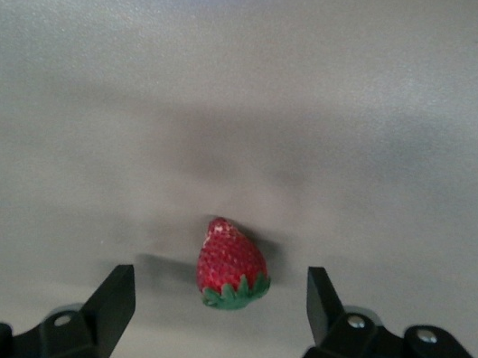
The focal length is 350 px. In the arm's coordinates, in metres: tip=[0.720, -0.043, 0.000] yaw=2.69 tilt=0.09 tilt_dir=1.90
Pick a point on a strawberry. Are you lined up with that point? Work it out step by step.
Strawberry: at (231, 268)
Going straight down, the gripper lands at: (224, 278)
Offset right in the image ≈ 0.004 m
Offset up in the image ≈ 0.017 m
Image right, in the arm's axes = (cos(yaw), sin(yaw)) = (cos(2.69), sin(2.69)) = (-0.900, 0.436)
Image up, in the arm's axes = (-sin(yaw), cos(yaw)) = (-0.436, -0.900)
Move = offset right × image right + offset up × image up = 0.004 × (-0.900, 0.436) + 0.017 × (-0.436, -0.900) = (-0.011, -0.014) m
Goal = tip + move = (0.720, -0.043) + (-0.011, -0.014) = (0.709, -0.057) m
Distance to move = √((-0.011)² + (-0.014)²) = 0.018 m
Lined up (within 0.02 m)? 0.018 < 0.02, so yes
